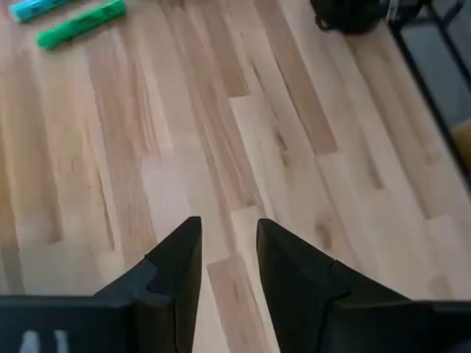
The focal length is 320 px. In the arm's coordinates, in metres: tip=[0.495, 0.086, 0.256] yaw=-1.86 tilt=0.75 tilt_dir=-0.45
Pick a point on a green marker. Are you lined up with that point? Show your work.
Green marker: pixel (96, 18)
Where the gripper would land if lowered straight down: (183, 284)
Error right in the picture ~ -0.120 m
Error up in the picture ~ 0.315 m
Picture right, in the arm's axes = (cos(yaw), sin(yaw)) = (cos(-1.86), sin(-1.86)) = (-0.285, -0.958)
Picture up, in the arm's axes = (-sin(yaw), cos(yaw)) = (0.958, -0.285)
Move = error right * picture right + error up * picture up = -0.120 * (-0.285, -0.958) + 0.315 * (0.958, -0.285) = (0.336, 0.025) m
Target = tip + move = (0.495, 0.086) + (0.336, 0.025) = (0.831, 0.111) m
Distance to move = sqrt(0.336**2 + 0.025**2) = 0.337 m
Lined up (within 0.02 m)? 0.337 >= 0.02, so no
